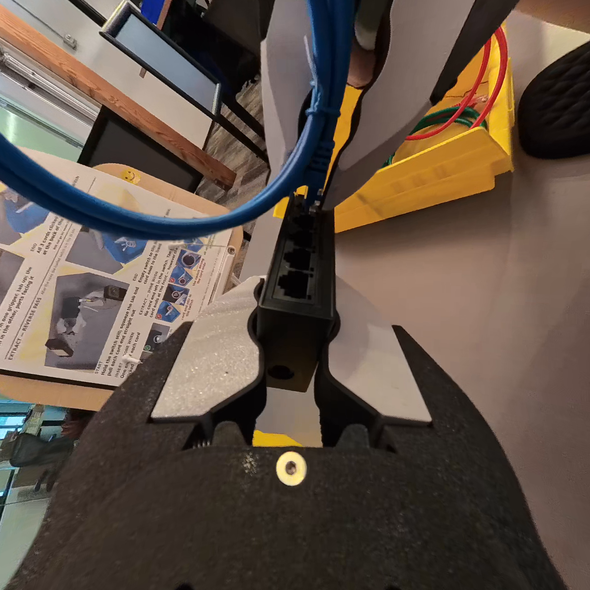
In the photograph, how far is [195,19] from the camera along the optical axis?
1.860 meters

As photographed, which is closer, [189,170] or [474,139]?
[474,139]

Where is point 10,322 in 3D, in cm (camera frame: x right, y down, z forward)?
(-34.8, 3.4, 30.3)

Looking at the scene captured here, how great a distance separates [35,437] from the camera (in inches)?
126.17

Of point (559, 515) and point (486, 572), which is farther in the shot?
point (559, 515)

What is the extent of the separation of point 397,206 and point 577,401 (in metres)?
0.262

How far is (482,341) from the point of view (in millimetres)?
247

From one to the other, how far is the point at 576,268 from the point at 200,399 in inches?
12.42

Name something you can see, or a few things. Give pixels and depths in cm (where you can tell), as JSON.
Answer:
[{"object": "black switch", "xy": [296, 275], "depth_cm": 8.7}, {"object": "red cord", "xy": [503, 62]}, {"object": "grey table", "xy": [463, 319], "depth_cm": 26.6}, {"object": "green cord", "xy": [447, 113]}, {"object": "printed instruction sheet", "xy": [96, 287], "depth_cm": 33.9}]

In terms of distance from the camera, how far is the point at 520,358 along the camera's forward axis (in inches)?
8.85

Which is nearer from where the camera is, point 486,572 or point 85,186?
point 486,572

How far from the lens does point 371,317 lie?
97mm

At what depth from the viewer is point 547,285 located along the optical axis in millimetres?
227

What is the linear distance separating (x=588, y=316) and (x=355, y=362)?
25.5cm

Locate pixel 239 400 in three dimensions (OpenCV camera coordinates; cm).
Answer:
(-1.5, 2.9, 6.7)

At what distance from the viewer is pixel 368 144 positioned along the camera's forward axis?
3.92 inches

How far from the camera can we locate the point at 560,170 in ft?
0.814

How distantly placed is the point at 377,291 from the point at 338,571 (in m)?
0.333
